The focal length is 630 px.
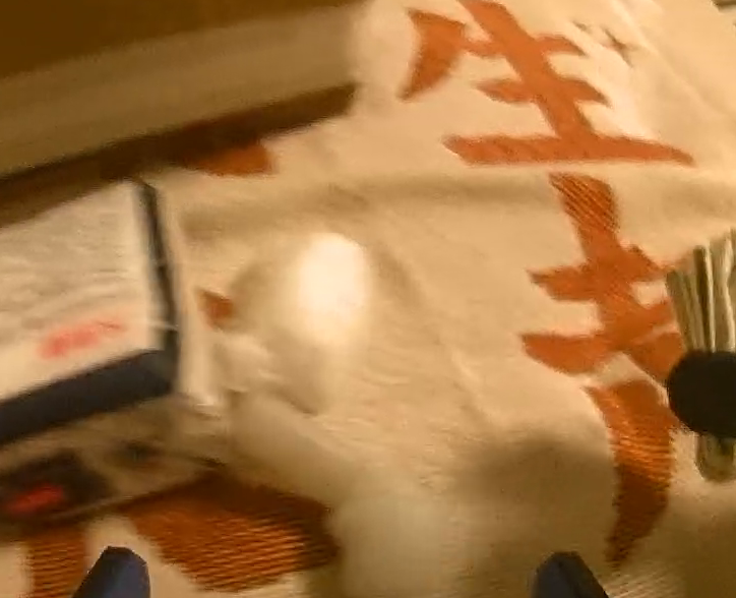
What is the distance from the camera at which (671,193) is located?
27.5cm

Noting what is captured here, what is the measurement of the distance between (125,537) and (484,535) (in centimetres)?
9.9

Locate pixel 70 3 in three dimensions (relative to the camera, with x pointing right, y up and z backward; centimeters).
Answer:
(-9.6, 10.3, -17.7)

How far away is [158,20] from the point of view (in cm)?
19.9

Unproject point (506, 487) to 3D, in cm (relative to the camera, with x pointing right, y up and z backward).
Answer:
(3.9, -5.2, -16.7)

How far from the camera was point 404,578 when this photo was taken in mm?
135

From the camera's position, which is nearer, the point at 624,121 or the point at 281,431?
the point at 281,431

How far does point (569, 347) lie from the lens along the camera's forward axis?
21.3 centimetres

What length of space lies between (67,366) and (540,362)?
0.147 m

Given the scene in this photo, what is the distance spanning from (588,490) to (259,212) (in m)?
0.152

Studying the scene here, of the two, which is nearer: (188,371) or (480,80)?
(188,371)

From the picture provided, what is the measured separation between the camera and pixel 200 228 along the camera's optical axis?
228mm

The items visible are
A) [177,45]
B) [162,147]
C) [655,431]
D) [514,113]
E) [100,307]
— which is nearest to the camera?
[100,307]

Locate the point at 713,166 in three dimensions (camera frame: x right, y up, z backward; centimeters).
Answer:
(18.9, 7.9, -30.5)

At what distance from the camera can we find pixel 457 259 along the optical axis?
0.747 ft

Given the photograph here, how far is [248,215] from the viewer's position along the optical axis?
23.3 cm

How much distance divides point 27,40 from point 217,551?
17.8 centimetres

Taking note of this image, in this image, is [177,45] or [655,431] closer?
[655,431]

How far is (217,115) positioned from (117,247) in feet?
0.365

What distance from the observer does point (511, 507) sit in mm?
161

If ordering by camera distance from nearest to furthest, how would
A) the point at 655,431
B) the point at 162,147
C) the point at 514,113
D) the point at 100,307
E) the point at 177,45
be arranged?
the point at 100,307, the point at 655,431, the point at 177,45, the point at 162,147, the point at 514,113

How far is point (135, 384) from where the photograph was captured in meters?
0.133

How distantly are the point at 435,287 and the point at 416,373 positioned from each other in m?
0.037
